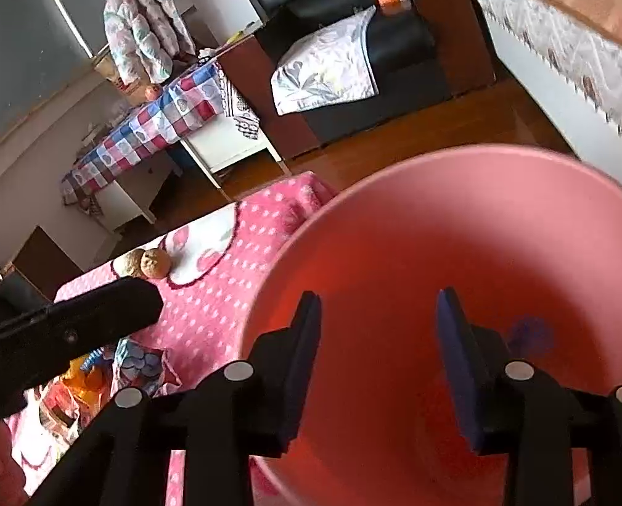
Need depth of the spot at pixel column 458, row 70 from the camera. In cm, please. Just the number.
112.2
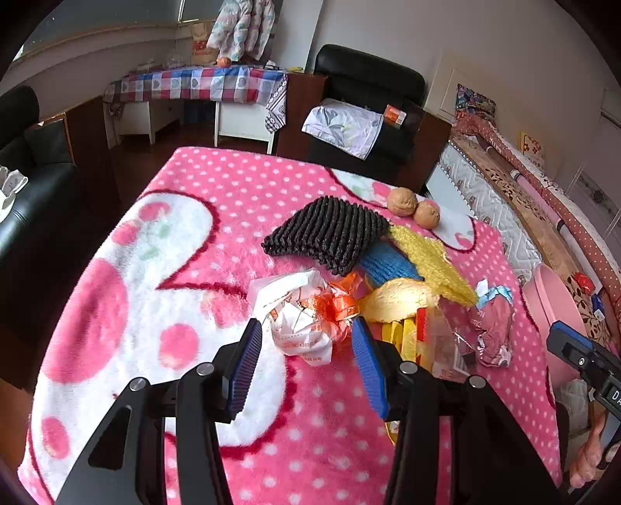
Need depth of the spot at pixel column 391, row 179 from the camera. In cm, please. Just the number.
128.7
